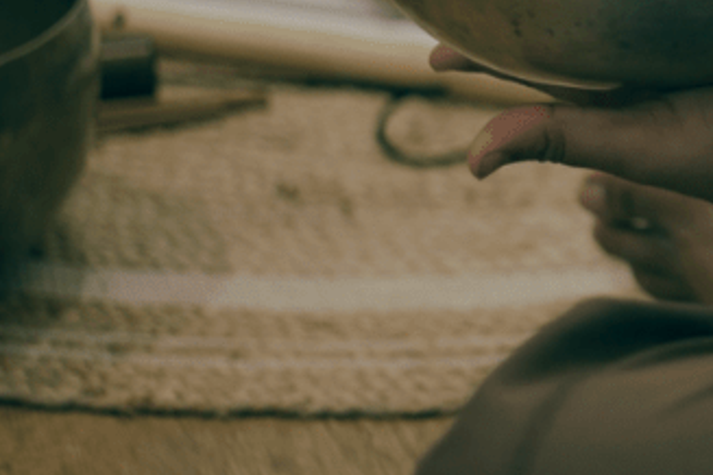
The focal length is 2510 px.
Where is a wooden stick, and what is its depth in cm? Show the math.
Position in the image: (291, 46)
Opposite edges: (90, 3), (544, 94)
Size in the image = sqrt((544 - 90)^2 + (94 - 3)^2) = 463 px
True size: about 25.4 cm
Depth = focal length * true size / size in the image = 2510 * 25.4 / 463 = 137.7 cm
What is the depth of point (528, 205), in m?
1.27
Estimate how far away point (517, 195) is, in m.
1.28
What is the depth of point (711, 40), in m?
0.84
